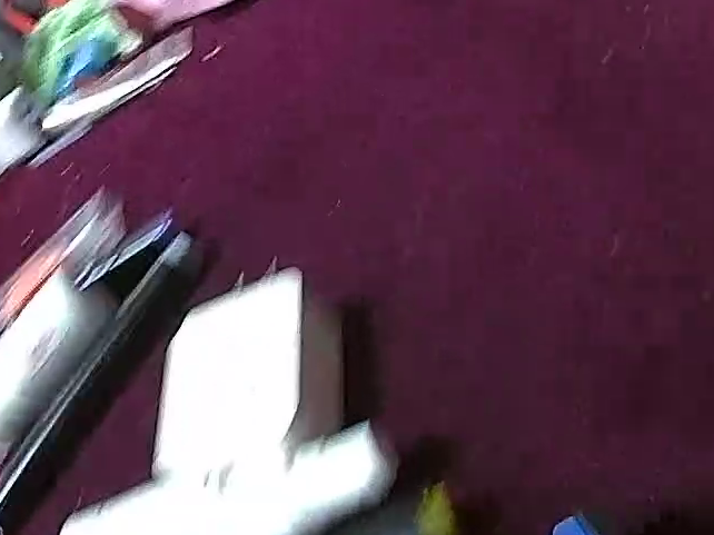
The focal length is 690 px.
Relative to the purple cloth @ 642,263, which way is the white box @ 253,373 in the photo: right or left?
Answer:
left
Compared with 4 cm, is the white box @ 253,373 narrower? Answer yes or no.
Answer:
no
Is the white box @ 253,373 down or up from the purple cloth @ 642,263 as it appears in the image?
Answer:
down
